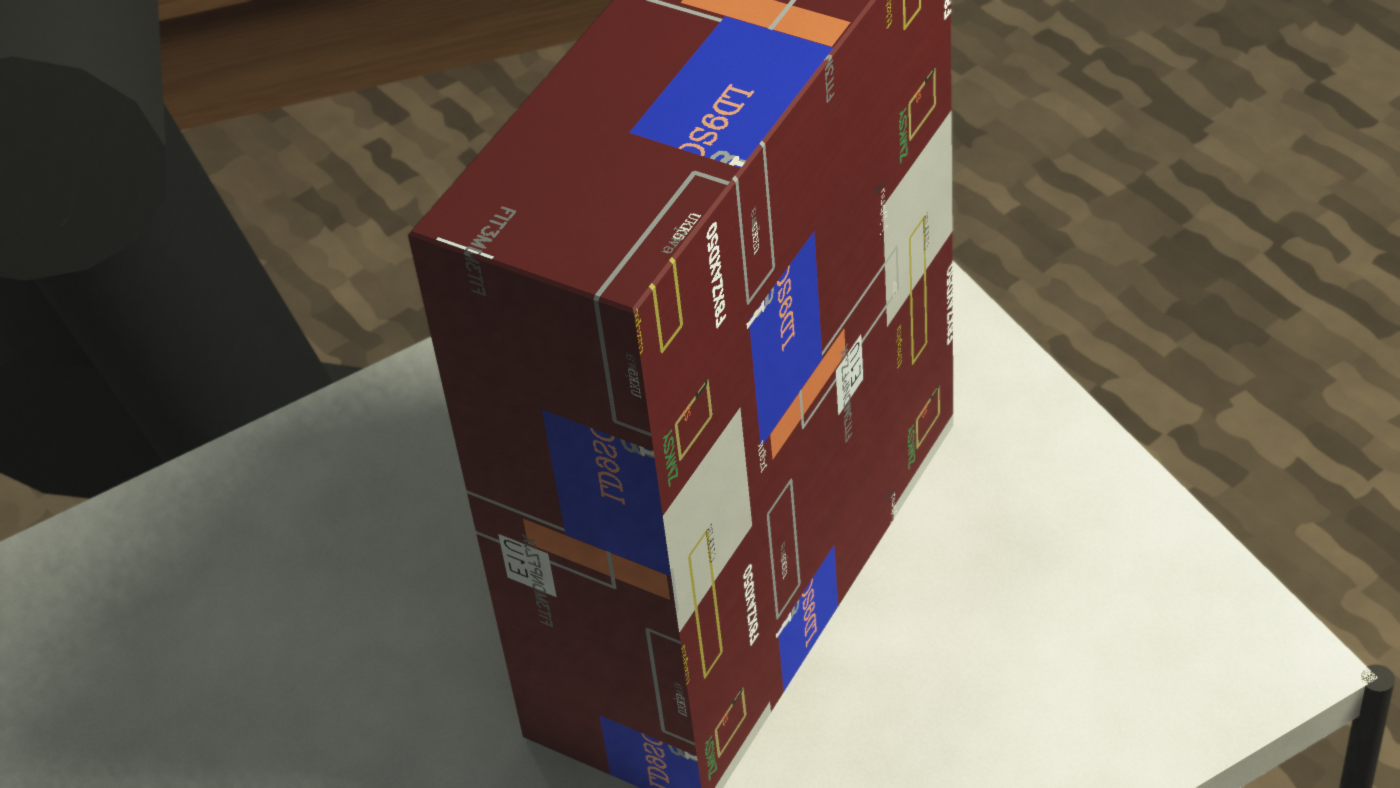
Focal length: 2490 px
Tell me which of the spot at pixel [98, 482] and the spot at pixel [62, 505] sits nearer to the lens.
The spot at pixel [98, 482].
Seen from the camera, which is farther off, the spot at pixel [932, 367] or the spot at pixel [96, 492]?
The spot at pixel [96, 492].
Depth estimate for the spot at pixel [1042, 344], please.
2.159 m.
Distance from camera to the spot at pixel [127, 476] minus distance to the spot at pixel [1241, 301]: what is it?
-1.034 m.
